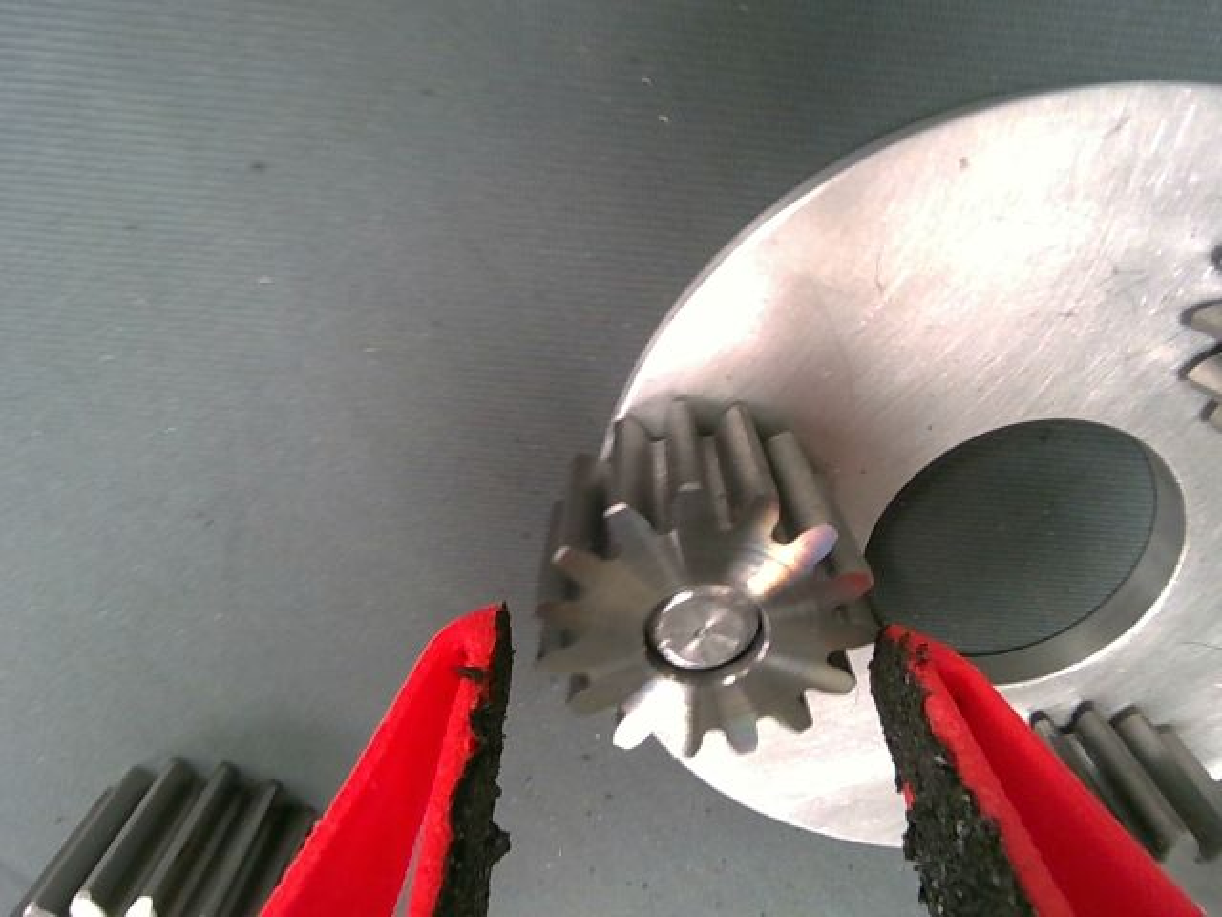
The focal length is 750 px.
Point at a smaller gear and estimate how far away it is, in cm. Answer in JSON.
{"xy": [703, 574], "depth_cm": 8.7}
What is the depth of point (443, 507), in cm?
12.0
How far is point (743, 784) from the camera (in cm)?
14.5
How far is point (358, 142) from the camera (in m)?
0.095
